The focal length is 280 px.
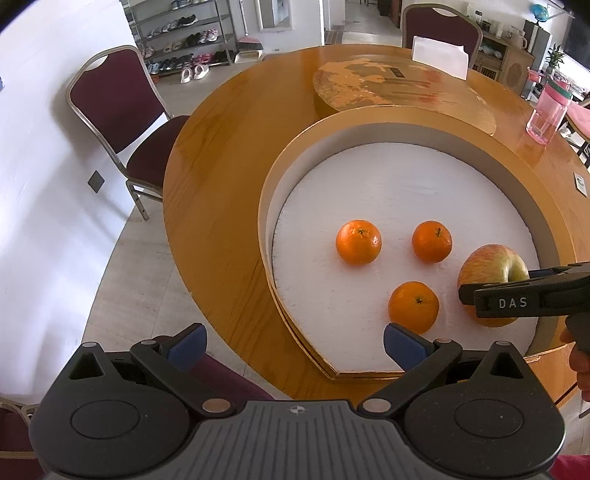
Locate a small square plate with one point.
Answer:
(580, 182)

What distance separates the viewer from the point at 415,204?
31.8 centimetres

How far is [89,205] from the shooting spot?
105.3cm

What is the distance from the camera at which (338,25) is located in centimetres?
280.4

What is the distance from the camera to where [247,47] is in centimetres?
227.5

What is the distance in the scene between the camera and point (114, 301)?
113.1 cm

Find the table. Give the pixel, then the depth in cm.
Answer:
[221,184], 37.7 cm

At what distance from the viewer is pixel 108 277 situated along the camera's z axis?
119.5cm

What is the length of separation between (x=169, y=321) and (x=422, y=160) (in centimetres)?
112.2

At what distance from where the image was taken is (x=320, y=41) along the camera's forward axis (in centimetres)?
220.9

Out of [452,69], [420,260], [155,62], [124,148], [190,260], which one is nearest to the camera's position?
[420,260]

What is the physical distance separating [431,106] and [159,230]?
134.0 centimetres

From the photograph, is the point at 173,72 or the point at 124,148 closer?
the point at 124,148

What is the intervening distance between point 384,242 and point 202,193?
25.8cm

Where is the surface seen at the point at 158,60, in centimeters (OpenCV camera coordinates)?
(-168.2, -239.1, 230.0)

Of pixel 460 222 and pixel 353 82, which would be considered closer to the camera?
pixel 460 222

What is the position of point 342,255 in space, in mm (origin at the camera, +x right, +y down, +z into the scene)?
(42, -5, 270)

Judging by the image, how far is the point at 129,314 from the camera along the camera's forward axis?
3.608ft

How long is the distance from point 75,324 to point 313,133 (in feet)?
4.631
